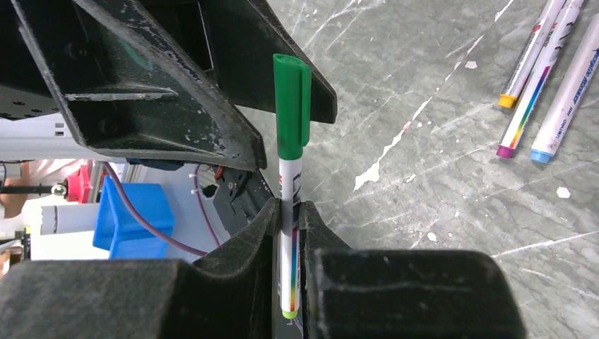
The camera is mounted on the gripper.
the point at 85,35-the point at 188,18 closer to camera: The point at 85,35.
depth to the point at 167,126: 11.7 centimetres.
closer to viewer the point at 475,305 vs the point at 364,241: The point at 475,305.
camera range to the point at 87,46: 11.5 centimetres.
